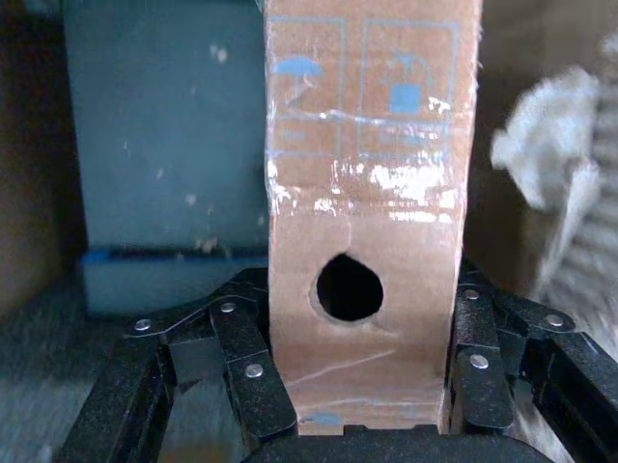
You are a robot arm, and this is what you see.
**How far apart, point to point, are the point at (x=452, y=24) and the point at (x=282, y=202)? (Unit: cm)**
5.8 centimetres.

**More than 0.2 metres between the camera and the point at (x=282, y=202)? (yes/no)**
No.

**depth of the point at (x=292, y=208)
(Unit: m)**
0.108 metres.

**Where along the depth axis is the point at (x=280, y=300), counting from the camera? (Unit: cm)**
11.4 centimetres.

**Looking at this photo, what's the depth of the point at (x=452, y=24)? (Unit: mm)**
96 millimetres.

